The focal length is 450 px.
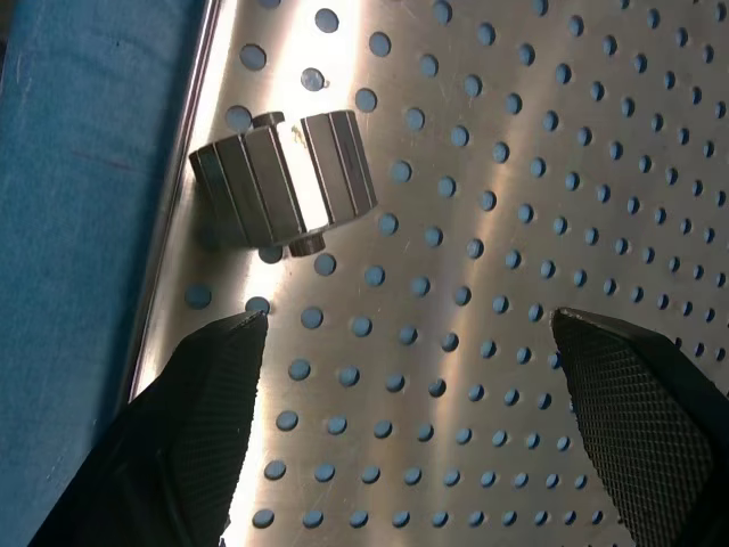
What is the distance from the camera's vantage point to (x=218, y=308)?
0.480 feet

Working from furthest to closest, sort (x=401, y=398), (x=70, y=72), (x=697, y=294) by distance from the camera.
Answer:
1. (x=697, y=294)
2. (x=401, y=398)
3. (x=70, y=72)

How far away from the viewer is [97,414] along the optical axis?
14.4 centimetres

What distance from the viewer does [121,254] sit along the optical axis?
13.9 centimetres

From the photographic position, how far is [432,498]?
18.5 centimetres

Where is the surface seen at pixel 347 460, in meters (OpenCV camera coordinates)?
(-0.004, 0.072, 0.171)

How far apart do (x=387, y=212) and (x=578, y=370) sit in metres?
0.09

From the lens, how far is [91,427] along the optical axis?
5.68 inches

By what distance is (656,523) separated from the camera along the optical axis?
0.07m

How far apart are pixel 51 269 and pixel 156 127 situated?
54 millimetres

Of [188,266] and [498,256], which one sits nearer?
[188,266]

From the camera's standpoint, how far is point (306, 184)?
0.373 feet

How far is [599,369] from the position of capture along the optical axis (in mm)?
83

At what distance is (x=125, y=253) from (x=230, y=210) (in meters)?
0.05

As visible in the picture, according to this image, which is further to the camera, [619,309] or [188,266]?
[619,309]

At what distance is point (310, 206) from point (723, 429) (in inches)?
3.58

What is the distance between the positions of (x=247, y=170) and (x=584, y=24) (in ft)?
0.52

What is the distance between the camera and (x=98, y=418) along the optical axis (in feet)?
0.47

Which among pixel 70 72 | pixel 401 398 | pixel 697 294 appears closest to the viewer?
pixel 70 72

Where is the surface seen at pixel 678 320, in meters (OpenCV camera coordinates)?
(0.158, 0.023, 0.219)

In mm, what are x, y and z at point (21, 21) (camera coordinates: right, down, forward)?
(-95, -71, 125)

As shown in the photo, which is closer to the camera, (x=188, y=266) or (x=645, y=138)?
(x=188, y=266)

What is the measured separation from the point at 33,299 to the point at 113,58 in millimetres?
76
